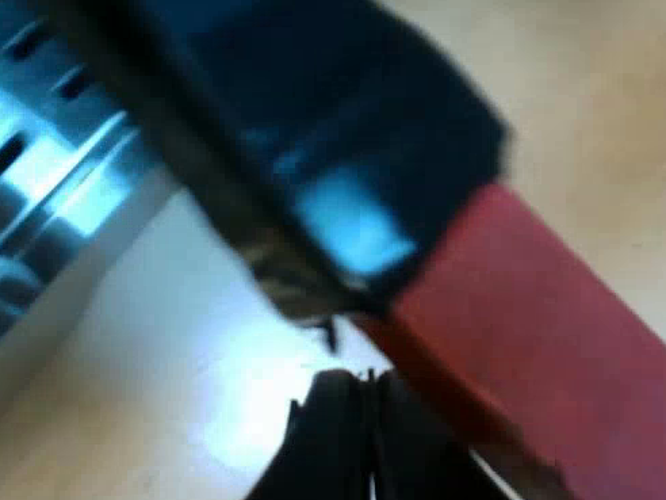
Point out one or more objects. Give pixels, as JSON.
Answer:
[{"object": "handle", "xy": [312, 106]}]

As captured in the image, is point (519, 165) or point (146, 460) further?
point (519, 165)

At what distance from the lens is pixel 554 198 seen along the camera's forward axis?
1.044 feet

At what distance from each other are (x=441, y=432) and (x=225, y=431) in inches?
7.22

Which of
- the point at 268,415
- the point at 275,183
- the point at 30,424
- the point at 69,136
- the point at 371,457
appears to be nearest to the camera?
the point at 275,183

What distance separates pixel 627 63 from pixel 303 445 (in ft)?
0.969

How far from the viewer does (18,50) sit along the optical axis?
0.711ft

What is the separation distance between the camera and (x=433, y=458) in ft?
0.291

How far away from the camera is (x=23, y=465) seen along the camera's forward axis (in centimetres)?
24.9

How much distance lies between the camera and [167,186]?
276mm

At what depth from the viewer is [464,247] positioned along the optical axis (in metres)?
0.088

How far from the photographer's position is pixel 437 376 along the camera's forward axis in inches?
3.56

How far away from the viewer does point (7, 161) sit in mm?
211

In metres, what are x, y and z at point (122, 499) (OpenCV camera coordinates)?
(-0.065, 0.077, 0.255)

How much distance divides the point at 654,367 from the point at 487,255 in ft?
0.076

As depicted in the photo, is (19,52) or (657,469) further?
(19,52)

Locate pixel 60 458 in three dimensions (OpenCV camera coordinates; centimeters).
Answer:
(-8.3, 6.3, 25.2)
